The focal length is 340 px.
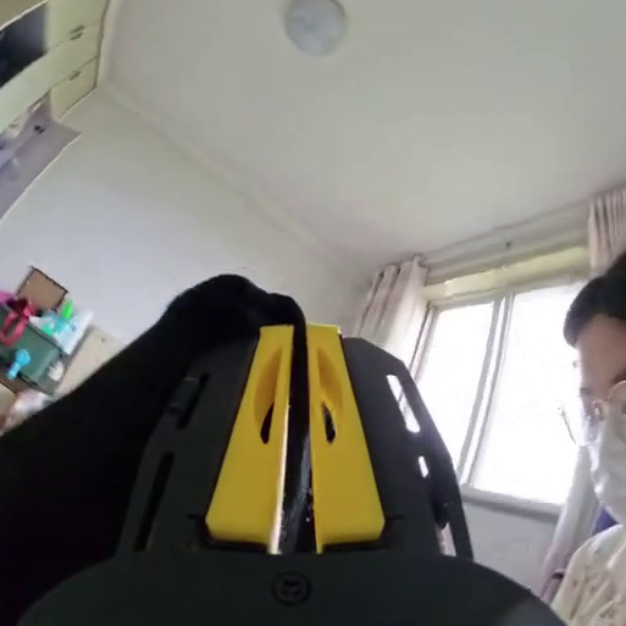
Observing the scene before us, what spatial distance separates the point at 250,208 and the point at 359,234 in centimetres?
143.2

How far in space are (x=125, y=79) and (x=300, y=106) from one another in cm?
228.4

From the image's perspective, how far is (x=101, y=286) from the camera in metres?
3.118

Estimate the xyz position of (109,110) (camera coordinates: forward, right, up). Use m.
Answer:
(3.364, -2.497, 2.529)

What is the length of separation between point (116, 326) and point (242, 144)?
95.97 inches

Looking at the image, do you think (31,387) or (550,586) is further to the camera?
(31,387)

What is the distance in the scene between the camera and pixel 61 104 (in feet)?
9.534

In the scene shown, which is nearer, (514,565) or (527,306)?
(514,565)

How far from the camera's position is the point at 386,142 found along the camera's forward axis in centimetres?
305.5

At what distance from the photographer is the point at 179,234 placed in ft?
12.120

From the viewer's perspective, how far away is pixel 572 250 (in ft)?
9.280

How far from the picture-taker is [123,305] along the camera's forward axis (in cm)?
322.4

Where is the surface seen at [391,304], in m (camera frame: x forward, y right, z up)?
(4.058, 0.938, 0.104)

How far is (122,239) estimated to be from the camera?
3308mm

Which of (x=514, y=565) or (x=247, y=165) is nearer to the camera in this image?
(x=514, y=565)

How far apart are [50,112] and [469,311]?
17.440 ft

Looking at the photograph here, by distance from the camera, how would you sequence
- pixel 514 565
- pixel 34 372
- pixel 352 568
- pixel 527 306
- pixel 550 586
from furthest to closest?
pixel 527 306, pixel 34 372, pixel 514 565, pixel 550 586, pixel 352 568

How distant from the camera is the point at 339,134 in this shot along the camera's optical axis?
3167 mm

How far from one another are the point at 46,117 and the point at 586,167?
5592 mm

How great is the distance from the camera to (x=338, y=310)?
4.737 metres

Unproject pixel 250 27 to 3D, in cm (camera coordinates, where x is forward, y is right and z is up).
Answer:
(241.2, -52.9, 255.0)

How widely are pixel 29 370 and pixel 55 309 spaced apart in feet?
2.279

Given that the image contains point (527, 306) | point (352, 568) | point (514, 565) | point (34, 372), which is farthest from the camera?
point (527, 306)
